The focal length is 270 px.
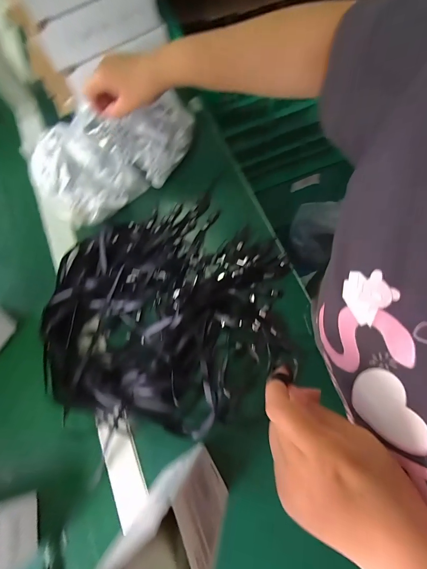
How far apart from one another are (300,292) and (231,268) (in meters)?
0.105

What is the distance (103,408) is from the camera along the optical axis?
352 mm

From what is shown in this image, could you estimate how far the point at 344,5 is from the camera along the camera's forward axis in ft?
0.972

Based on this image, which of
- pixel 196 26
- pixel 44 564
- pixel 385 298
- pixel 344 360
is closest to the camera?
pixel 385 298

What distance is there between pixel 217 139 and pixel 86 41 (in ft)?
0.840

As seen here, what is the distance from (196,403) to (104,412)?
118mm

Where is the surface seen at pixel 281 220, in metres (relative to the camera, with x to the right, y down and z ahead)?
(0.275, -0.258, 1.108)

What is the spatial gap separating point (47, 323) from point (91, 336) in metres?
0.063

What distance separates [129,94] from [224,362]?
392 mm

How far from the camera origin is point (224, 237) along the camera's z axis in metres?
0.433

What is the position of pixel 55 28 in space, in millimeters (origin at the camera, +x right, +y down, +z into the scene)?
(-244, -396, 424)

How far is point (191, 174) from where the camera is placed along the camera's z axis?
0.519 m

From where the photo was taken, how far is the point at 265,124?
615 millimetres

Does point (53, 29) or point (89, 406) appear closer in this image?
point (89, 406)

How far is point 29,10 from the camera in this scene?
0.448m

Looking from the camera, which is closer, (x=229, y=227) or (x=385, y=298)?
(x=385, y=298)

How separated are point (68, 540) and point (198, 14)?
2.870ft

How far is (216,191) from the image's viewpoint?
0.449 metres

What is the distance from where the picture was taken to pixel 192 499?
22.7cm

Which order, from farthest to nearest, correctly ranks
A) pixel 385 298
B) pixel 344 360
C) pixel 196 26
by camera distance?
pixel 196 26 → pixel 344 360 → pixel 385 298

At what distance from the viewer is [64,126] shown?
1.434ft

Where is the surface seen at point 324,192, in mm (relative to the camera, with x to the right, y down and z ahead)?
(405, -338, 1002)

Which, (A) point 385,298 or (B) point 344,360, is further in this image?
(B) point 344,360
